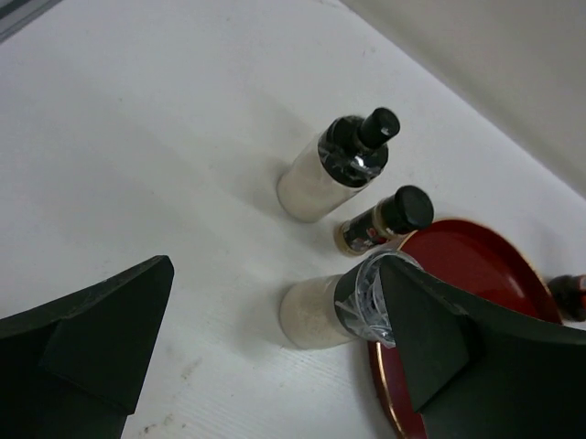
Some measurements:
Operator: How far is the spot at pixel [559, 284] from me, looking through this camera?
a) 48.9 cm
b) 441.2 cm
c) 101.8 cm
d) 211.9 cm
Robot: a
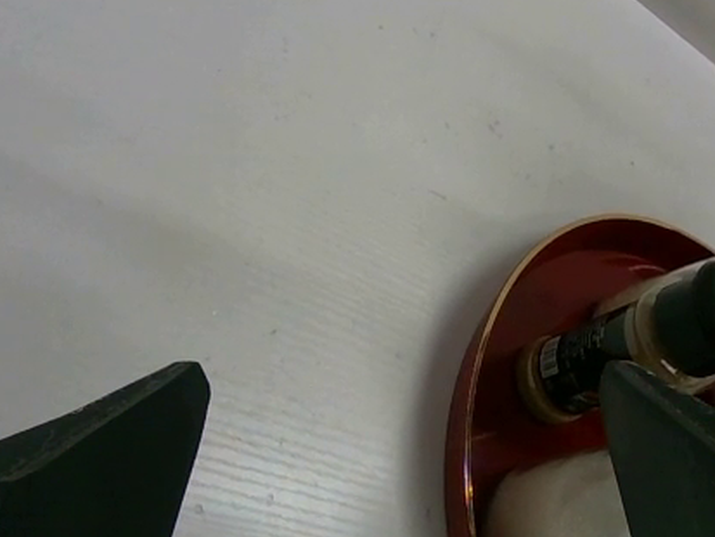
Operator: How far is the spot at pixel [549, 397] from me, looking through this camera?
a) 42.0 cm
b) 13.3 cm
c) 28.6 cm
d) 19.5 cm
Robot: c
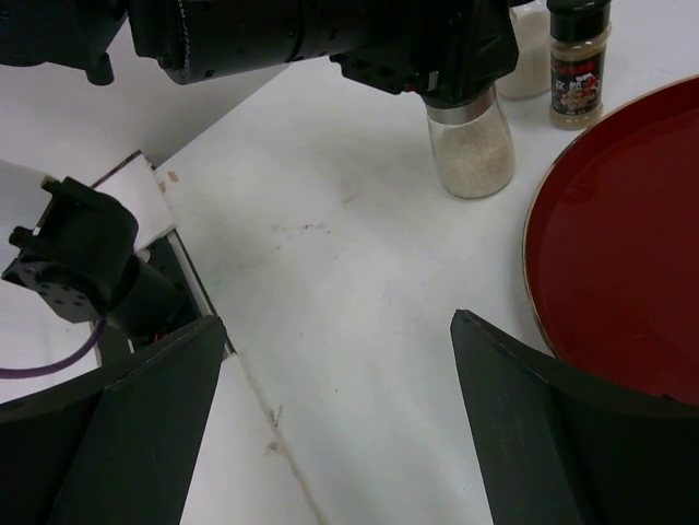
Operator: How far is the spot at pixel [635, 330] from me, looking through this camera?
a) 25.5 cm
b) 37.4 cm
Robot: a
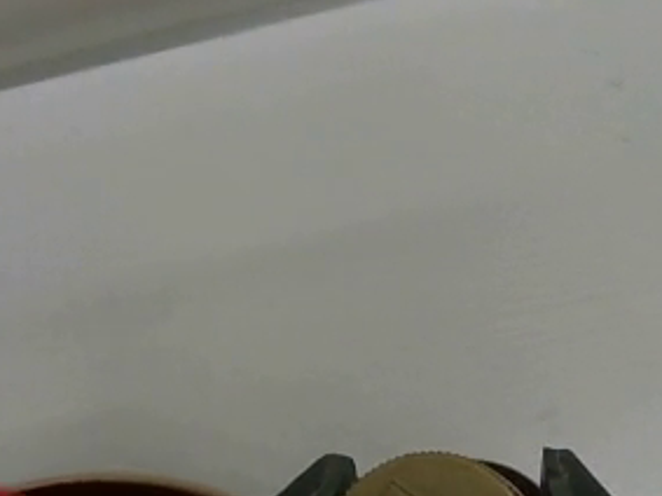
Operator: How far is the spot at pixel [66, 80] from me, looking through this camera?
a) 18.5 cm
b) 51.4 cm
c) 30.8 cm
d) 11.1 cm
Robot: b
